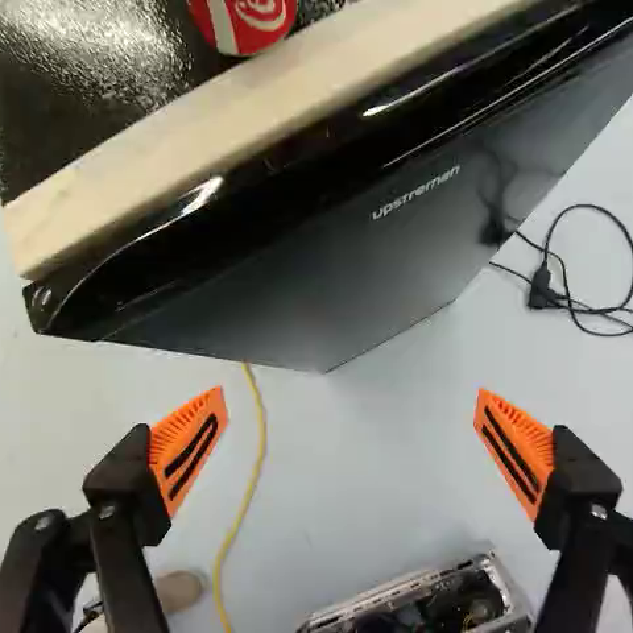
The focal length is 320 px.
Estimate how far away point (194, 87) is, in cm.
18.7
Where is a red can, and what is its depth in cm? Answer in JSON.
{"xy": [240, 27], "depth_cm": 16.4}
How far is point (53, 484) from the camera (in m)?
0.949
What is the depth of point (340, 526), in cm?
86.2
